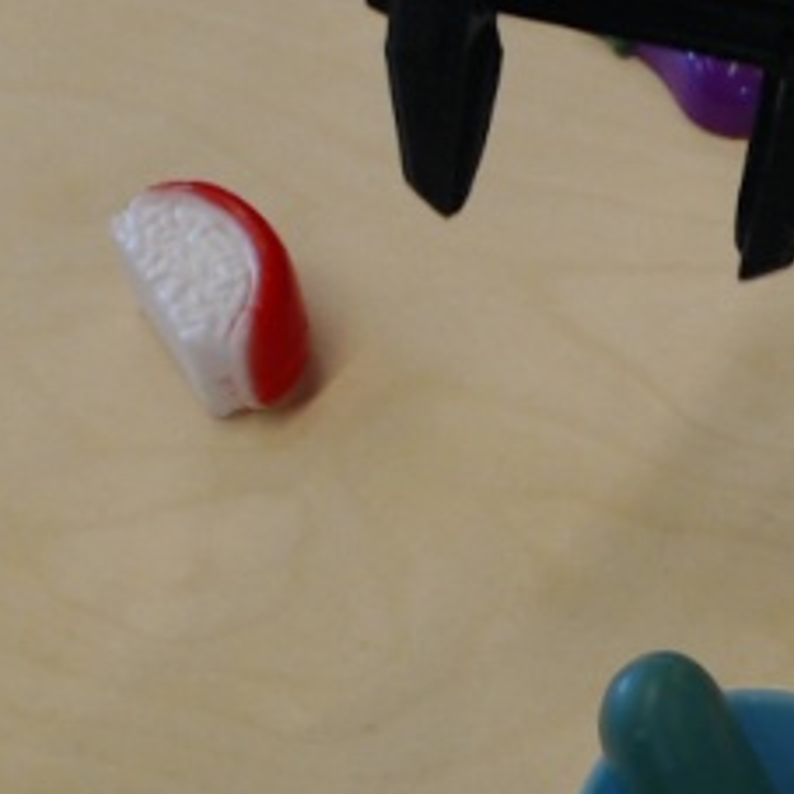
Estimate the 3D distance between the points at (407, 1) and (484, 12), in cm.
1.3
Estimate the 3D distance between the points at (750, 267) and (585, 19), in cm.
5.3
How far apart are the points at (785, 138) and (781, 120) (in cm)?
0.3
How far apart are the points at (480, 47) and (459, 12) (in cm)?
2.3
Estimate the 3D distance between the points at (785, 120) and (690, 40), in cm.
2.1
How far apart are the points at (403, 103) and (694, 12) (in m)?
0.052
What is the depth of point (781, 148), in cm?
35.5
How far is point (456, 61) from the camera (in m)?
0.352
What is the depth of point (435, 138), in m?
0.364
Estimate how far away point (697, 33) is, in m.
0.353
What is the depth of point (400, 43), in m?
0.351
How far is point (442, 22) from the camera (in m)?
0.347
